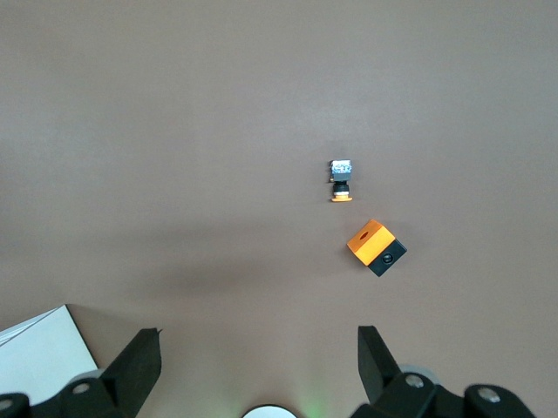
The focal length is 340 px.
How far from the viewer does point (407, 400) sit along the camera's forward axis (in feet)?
0.316

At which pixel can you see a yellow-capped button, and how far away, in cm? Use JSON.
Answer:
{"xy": [342, 181], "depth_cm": 63.2}

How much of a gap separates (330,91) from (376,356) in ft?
1.901

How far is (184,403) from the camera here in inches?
28.46

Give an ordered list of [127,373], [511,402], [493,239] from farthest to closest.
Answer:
1. [493,239]
2. [127,373]
3. [511,402]

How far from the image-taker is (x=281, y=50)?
61.8 centimetres

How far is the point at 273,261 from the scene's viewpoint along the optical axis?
2.222ft

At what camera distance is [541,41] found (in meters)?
0.615

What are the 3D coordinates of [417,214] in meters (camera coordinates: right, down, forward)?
(0.268, 0.008, 0.662)

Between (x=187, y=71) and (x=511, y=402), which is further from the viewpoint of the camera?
(x=187, y=71)

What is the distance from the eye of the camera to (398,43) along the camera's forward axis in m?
0.616

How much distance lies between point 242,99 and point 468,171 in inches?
17.92

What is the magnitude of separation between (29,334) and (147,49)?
0.548 metres

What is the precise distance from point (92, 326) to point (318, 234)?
507 mm

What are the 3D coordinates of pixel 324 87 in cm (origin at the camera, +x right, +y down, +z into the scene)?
(8.2, -23.0, 62.8)

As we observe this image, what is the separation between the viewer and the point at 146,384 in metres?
0.132

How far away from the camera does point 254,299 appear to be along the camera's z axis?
689 millimetres

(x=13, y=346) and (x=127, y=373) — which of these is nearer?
(x=127, y=373)
